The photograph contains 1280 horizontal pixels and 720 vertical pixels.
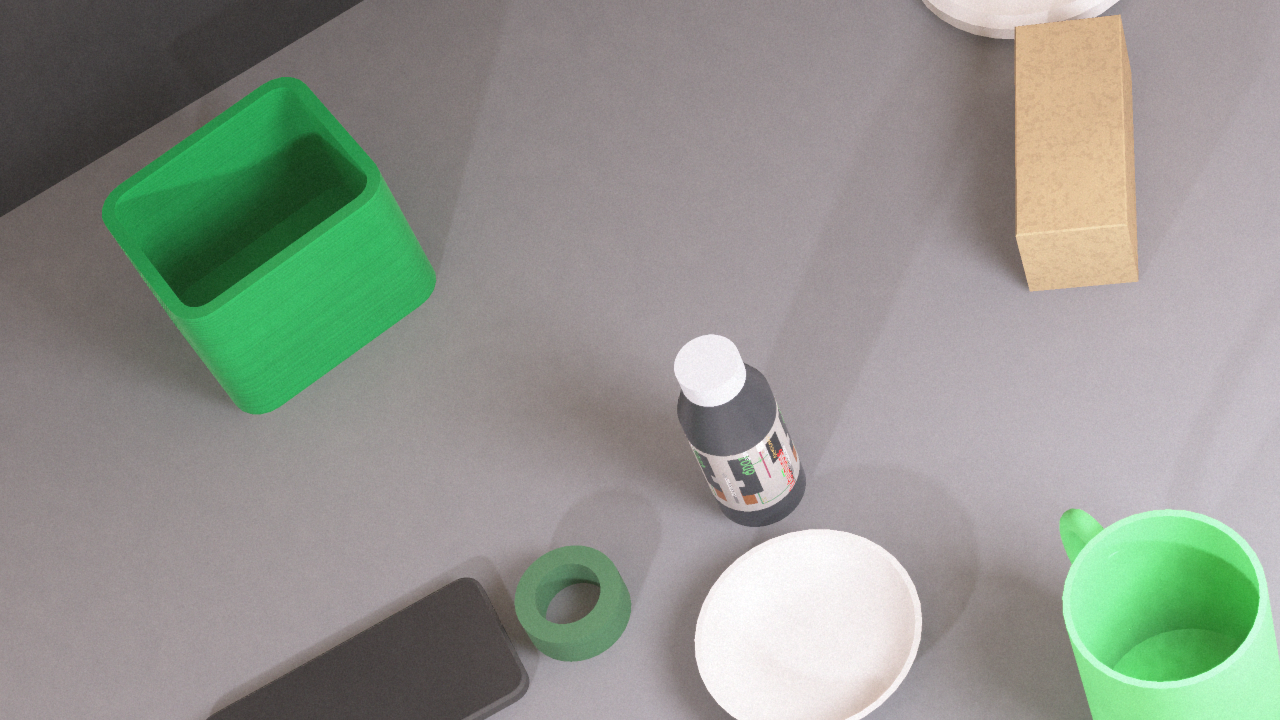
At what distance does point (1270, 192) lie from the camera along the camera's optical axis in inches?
54.12

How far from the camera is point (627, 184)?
1480mm

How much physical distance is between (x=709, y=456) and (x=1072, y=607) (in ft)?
0.663

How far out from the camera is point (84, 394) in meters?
1.497

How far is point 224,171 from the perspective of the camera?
1477mm

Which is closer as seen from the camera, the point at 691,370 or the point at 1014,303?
the point at 691,370

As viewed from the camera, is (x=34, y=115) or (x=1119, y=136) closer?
(x=1119, y=136)

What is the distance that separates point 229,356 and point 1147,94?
1.564 ft

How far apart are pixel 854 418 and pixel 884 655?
0.435 ft

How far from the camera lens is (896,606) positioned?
1.290m

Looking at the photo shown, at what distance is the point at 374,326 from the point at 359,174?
0.080 metres

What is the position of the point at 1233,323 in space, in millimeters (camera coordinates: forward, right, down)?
(1340, 279, -17)

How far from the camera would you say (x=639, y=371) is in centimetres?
141.3

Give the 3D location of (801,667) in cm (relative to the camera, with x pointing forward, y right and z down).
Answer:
(129.4, 7.3, 14.0)

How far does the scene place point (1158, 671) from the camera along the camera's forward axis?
1247 mm

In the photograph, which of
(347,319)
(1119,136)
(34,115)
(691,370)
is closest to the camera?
(691,370)

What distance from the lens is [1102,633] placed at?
122.5 cm
